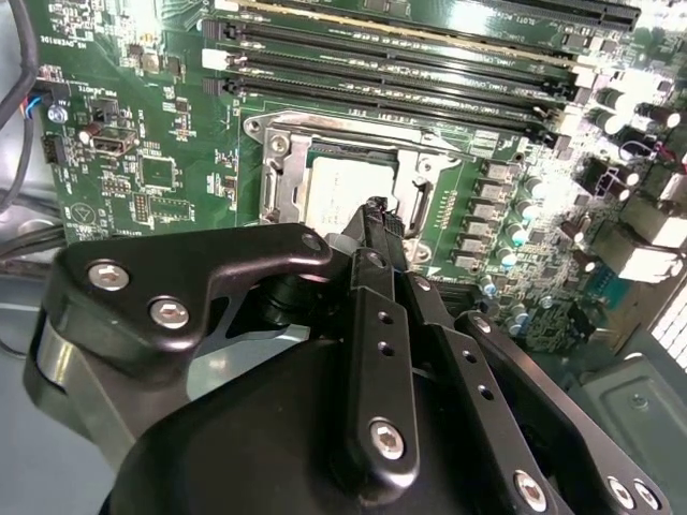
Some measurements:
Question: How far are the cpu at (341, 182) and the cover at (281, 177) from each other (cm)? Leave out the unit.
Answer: 2.8

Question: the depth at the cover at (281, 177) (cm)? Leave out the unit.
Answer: 20.0

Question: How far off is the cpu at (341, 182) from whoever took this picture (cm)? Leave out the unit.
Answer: 20.1

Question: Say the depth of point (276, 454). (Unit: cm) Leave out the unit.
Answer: 6.4

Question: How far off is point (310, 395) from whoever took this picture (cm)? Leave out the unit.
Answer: 7.6

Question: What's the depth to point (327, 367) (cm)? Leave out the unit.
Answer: 8.4

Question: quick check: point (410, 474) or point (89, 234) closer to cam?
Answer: point (410, 474)

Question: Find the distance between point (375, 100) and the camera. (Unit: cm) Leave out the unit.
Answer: 18.6

